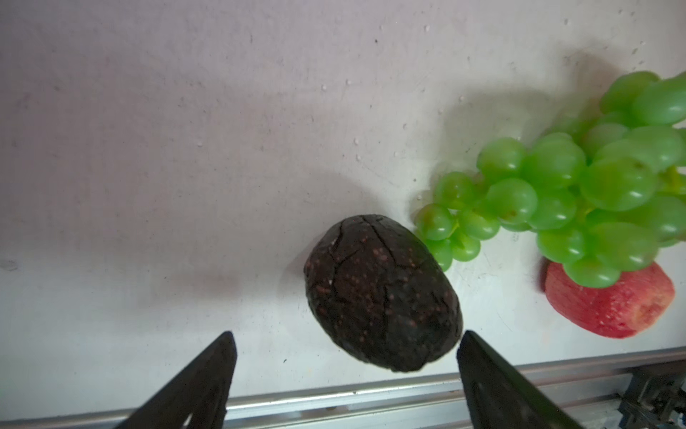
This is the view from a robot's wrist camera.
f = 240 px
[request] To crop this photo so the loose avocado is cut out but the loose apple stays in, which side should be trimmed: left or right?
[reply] left
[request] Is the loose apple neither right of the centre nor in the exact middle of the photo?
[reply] no
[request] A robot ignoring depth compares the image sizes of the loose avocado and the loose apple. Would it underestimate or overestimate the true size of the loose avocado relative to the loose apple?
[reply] overestimate
